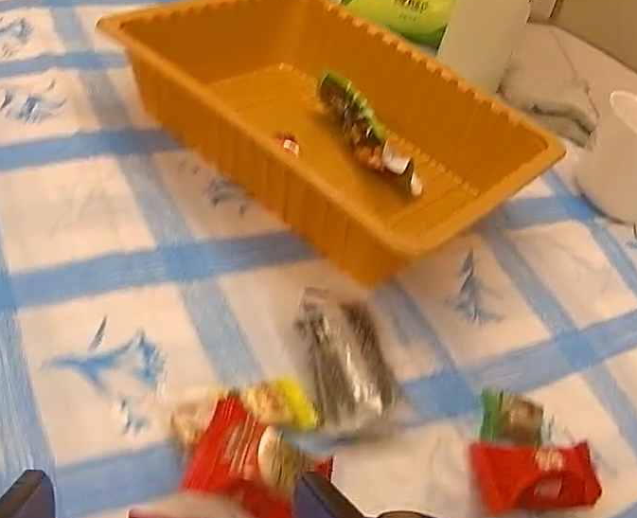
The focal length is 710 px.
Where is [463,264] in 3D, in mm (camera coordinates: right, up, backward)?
(98, -3, -469)

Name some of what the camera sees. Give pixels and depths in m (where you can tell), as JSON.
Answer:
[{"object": "red pillow pack", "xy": [535, 477], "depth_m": 0.325}, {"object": "silver-and-black packet", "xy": [343, 368], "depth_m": 0.347}, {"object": "green-wrapped bar", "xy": [360, 119], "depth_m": 0.513}, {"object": "orange tray", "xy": [468, 193]}, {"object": "yellow-ended wrapper", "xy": [274, 403]}, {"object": "small green-ended candy", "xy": [511, 418], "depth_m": 0.366}]

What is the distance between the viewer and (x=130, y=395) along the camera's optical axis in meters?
0.326

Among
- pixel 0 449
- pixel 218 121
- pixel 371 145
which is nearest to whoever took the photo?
pixel 0 449

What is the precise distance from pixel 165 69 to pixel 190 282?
0.456 ft

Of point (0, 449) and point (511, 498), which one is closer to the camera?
point (0, 449)

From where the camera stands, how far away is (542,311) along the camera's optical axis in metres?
0.460

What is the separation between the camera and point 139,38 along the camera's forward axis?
47.5 centimetres

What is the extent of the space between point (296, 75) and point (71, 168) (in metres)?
0.237

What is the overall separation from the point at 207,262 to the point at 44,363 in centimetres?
11.6

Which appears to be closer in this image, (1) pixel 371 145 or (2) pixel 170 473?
(2) pixel 170 473

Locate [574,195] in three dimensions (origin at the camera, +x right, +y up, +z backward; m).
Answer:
(0.224, 0.057, -0.585)

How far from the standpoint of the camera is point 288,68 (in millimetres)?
604

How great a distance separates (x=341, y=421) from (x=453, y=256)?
0.591 feet

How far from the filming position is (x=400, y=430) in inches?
14.08

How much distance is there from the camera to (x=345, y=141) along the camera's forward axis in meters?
0.540

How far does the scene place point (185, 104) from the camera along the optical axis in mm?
442

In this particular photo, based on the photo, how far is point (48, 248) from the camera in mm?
379
